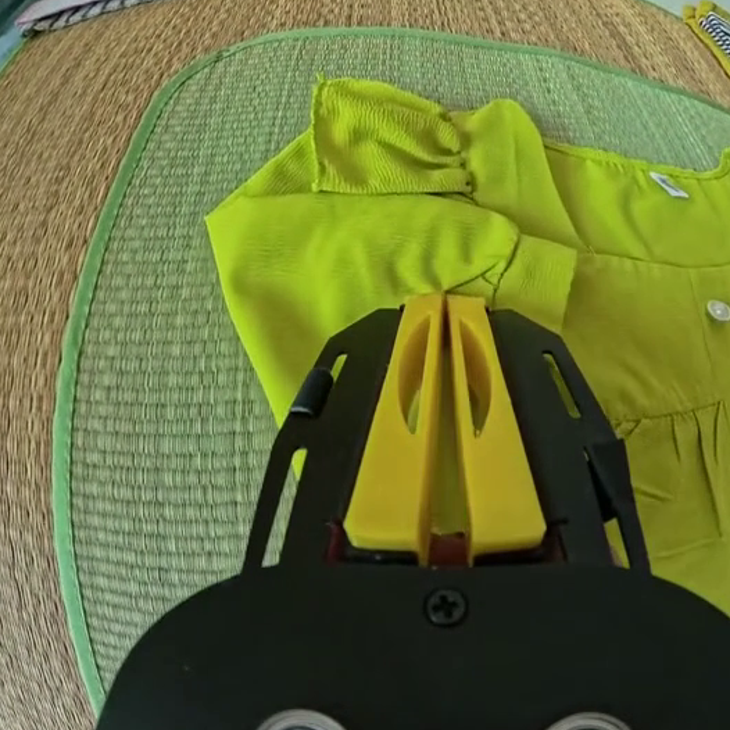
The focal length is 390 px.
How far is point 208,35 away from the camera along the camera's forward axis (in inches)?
10.48

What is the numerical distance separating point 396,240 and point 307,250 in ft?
0.15

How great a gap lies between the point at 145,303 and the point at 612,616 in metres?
0.24

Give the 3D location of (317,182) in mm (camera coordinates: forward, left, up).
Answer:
(180, 27, 89)

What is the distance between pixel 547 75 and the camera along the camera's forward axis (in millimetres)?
261

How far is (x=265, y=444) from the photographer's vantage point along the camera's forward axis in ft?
0.61

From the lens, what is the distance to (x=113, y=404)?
189mm

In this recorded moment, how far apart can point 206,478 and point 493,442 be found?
15.4 centimetres

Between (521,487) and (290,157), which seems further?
(290,157)

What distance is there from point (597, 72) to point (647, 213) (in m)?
0.19

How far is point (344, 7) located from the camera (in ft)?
0.91

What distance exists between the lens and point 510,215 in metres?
0.20

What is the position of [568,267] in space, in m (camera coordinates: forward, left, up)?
(0.184, -0.109, 0.052)

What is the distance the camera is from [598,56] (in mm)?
279

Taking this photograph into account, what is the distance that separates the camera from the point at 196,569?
17.2 centimetres

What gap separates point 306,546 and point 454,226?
0.17m

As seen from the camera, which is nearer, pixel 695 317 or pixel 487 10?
pixel 695 317

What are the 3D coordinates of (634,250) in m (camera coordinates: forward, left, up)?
(0.215, -0.184, 0.076)

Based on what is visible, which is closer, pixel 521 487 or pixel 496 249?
pixel 521 487

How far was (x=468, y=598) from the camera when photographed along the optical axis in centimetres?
5.1

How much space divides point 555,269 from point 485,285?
4.3cm

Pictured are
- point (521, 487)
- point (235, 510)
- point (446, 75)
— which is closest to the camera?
point (521, 487)

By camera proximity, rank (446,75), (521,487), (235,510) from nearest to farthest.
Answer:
(521,487) → (235,510) → (446,75)
